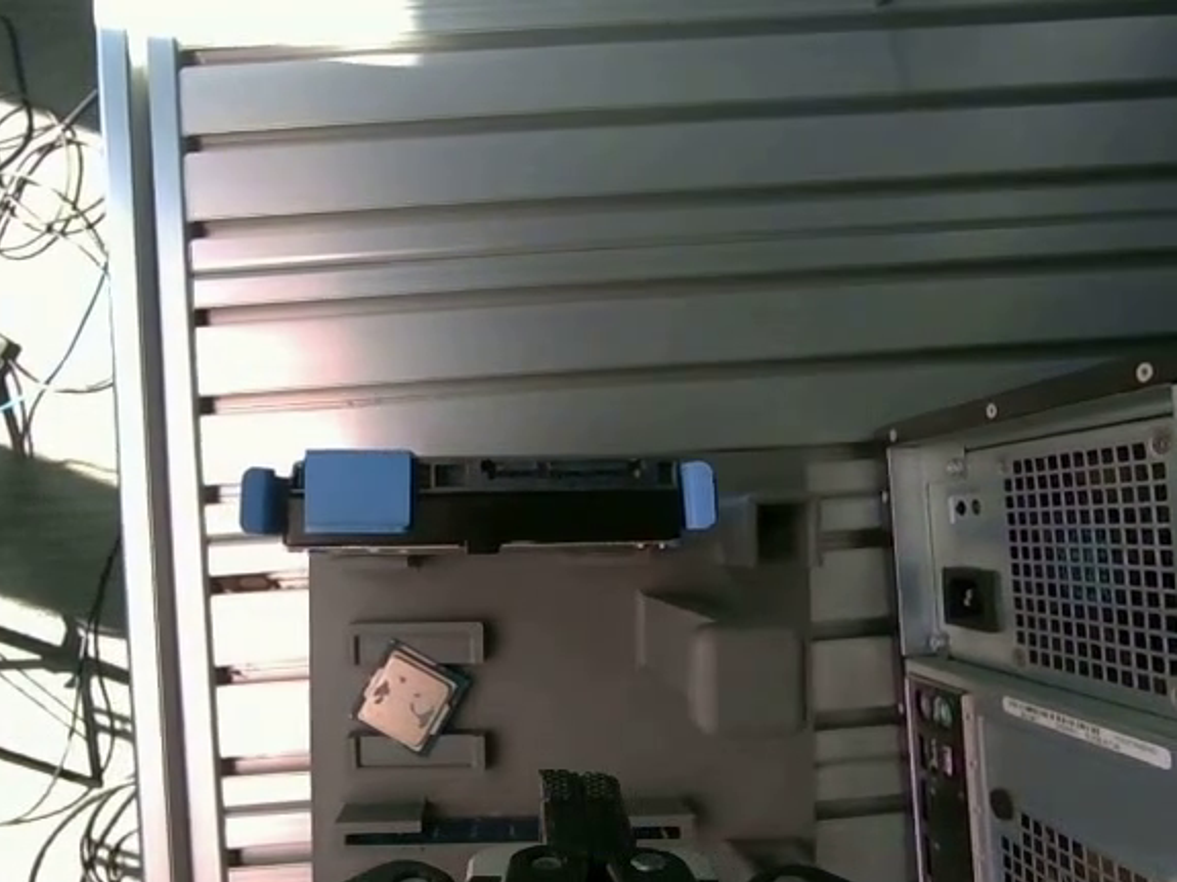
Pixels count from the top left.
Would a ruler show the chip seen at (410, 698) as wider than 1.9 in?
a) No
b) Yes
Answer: a
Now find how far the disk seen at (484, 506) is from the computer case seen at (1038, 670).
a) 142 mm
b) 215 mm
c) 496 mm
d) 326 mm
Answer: b
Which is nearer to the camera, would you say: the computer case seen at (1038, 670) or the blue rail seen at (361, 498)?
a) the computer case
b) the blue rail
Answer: b
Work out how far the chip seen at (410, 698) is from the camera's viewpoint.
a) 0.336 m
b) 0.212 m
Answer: a
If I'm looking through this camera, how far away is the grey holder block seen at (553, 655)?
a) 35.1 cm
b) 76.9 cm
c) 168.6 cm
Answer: a
